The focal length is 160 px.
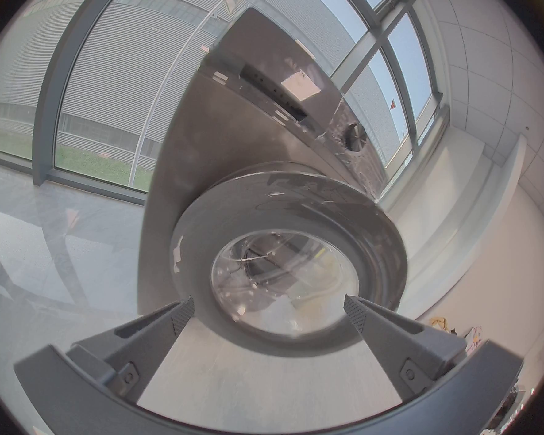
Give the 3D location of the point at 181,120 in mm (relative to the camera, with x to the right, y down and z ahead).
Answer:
(-118, -128, 171)

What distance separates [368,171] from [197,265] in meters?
0.469

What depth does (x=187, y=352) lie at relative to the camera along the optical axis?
41.4cm

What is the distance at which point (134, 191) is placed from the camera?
797 millimetres

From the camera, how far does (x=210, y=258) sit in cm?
28.3

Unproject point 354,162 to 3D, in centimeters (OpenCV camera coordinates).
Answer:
(19.2, -12.7, 33.5)

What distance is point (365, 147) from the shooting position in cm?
32.8

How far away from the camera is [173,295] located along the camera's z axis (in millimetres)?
391

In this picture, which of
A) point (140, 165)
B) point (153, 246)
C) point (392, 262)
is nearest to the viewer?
point (392, 262)

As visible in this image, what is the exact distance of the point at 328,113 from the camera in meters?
0.235

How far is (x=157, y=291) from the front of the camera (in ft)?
1.169

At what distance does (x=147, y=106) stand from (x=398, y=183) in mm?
2722

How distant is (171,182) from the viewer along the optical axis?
0.217 m

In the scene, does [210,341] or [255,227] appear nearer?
[255,227]

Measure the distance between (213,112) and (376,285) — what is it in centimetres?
37.2

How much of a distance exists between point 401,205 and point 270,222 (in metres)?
2.598

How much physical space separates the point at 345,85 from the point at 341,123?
0.948 m

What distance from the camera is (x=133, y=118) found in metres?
0.570

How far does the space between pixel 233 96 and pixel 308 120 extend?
0.125 m

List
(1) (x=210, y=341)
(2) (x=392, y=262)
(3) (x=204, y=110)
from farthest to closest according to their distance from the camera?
1. (1) (x=210, y=341)
2. (2) (x=392, y=262)
3. (3) (x=204, y=110)

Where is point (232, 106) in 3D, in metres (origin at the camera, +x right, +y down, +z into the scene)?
(-0.052, -0.150, 0.185)

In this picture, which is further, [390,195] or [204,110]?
[390,195]

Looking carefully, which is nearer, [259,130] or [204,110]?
[204,110]
